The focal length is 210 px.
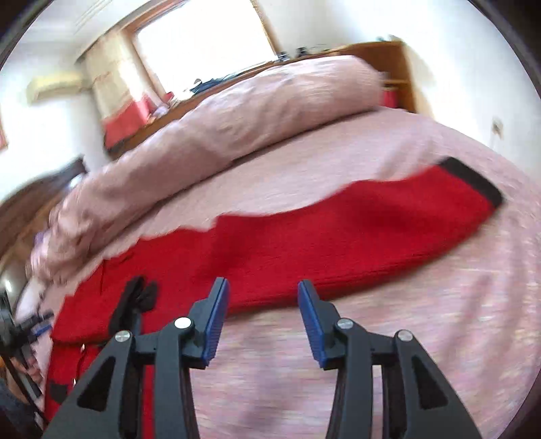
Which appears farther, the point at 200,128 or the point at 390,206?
the point at 200,128

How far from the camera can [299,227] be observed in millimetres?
216

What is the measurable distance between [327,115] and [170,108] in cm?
211.7

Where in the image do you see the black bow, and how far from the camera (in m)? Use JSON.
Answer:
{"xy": [142, 297], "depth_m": 0.225}

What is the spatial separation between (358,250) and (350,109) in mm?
452

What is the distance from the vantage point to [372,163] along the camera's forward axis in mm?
267

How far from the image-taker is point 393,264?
138mm

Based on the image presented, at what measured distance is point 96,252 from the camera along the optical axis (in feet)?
1.591

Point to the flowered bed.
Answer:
[451,315]

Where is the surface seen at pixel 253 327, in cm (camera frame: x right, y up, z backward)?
(-0.7, -8.0, -15.9)

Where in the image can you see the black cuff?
[473,182]

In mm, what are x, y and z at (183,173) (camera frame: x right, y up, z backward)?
(-180, 134, -442)

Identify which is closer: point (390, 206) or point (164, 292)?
point (390, 206)

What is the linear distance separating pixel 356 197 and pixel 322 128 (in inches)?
13.48

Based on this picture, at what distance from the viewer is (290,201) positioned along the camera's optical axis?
0.279 metres

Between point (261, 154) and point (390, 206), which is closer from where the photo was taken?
point (390, 206)

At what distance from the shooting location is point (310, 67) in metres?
0.459

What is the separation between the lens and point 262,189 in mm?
336

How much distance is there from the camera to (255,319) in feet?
0.537

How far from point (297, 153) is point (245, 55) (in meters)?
2.442
